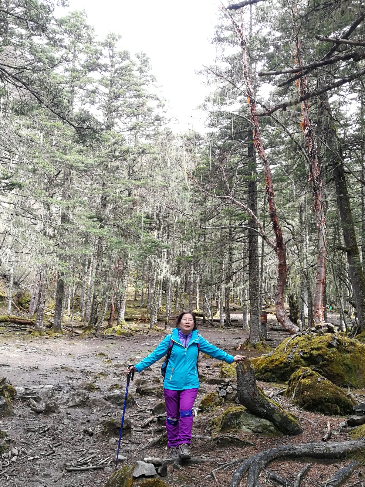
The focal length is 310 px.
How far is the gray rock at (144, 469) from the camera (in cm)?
345.1
